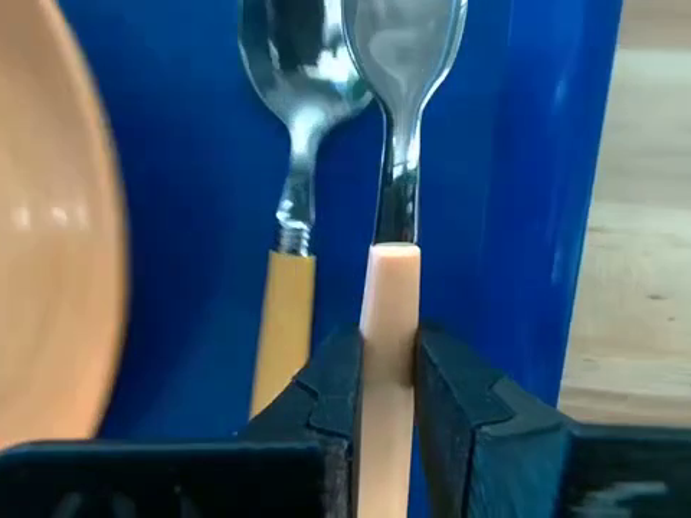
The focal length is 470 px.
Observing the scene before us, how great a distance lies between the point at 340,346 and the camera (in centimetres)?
8.8

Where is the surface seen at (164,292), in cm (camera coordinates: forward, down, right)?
(16.0, 1.2, -6.3)

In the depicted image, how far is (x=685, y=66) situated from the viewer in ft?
0.452

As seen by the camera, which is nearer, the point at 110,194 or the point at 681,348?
the point at 110,194

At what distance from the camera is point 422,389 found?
0.282 feet

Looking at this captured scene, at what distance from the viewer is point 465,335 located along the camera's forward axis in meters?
0.153

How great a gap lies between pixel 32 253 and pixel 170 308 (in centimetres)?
4.9

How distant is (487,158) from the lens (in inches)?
5.77

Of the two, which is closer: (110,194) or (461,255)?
(110,194)

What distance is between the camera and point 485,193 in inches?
5.82

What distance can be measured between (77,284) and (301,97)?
9.5 cm

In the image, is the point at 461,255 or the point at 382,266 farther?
the point at 461,255

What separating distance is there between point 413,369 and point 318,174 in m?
0.075

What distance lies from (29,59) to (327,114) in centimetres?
9.2

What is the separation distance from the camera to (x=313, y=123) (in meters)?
0.138

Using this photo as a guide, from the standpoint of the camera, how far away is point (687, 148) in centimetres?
14.1

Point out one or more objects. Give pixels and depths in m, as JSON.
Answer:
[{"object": "spoon", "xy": [304, 127], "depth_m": 0.138}, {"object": "fork", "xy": [396, 187], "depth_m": 0.098}]

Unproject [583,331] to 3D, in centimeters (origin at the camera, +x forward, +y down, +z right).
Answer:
(15.1, 2.3, 7.7)
